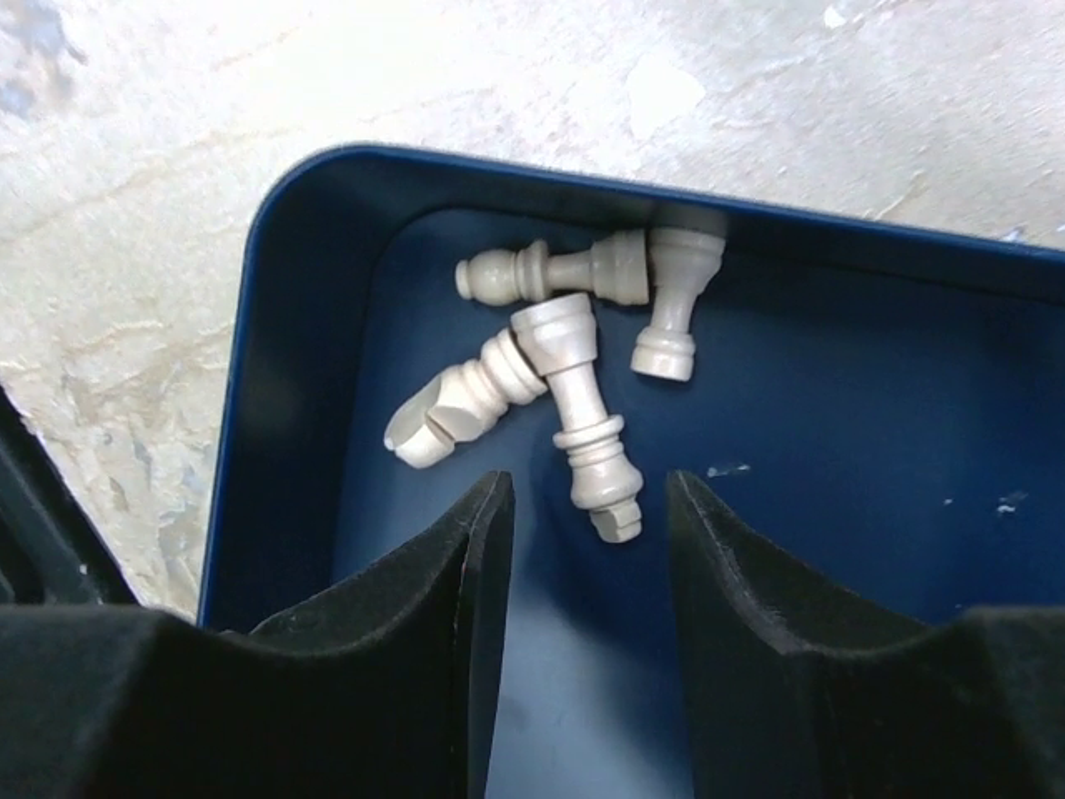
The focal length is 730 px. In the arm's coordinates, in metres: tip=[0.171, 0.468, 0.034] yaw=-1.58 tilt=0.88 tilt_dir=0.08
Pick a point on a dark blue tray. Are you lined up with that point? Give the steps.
Dark blue tray: at (285, 250)
Where the gripper would land, going straight down: (592, 480)
Offset right in the picture ≈ -0.048 m
Offset up in the picture ≈ 0.043 m
Picture right, in the arm's axes = (cos(yaw), sin(yaw)) = (cos(-1.58), sin(-1.58)) = (-0.009, -1.000)
Picture up, in the arm's axes = (-sin(yaw), cos(yaw)) = (1.000, -0.009)
Move = offset right × picture right + offset up × picture up = -0.048 × (-0.009, -1.000) + 0.043 × (1.000, -0.009) = (0.043, 0.048) m
New position = tip + move = (0.171, 0.468) + (0.043, 0.048) = (0.214, 0.516) m
Length of the move = √(0.043² + 0.048²) = 0.064 m
Lined up (within 0.02 m)? 0.064 ≥ 0.02, so no
